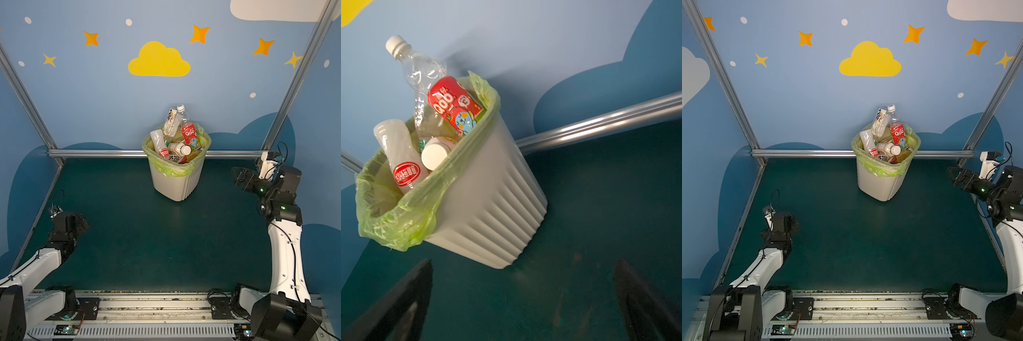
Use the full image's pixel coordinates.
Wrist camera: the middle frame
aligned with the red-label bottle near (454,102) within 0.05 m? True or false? False.
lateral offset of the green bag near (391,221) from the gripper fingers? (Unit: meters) left by 0.140
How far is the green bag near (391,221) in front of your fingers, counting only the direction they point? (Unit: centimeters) 10.2
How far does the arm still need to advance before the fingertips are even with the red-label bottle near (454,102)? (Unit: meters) 0.258
